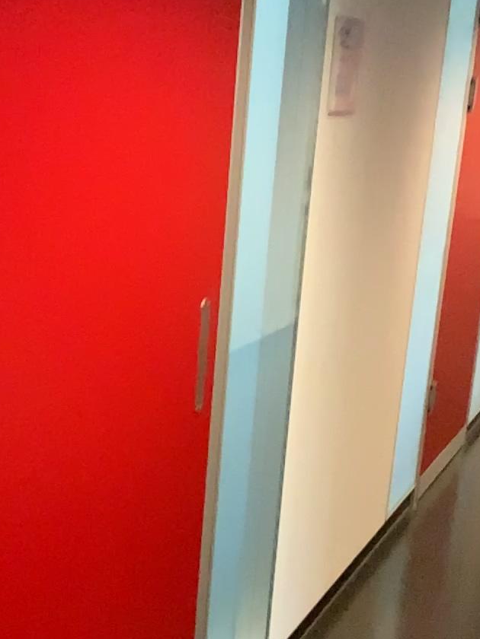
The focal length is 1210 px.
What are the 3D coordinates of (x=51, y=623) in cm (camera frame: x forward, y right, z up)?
(195, -31, -49)

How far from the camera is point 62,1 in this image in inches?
67.8

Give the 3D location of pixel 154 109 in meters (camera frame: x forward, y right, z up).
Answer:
(2.05, -0.14, 0.35)

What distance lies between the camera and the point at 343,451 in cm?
352

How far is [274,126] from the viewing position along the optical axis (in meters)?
2.87

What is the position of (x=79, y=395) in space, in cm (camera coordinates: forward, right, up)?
(194, -25, -12)

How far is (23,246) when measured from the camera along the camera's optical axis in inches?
67.6

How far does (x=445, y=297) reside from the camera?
4.70 metres

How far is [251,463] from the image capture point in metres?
2.90

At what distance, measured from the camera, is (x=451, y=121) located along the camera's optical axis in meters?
4.30

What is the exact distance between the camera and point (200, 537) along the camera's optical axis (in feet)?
8.45

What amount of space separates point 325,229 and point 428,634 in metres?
1.31

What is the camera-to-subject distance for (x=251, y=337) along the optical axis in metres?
2.87
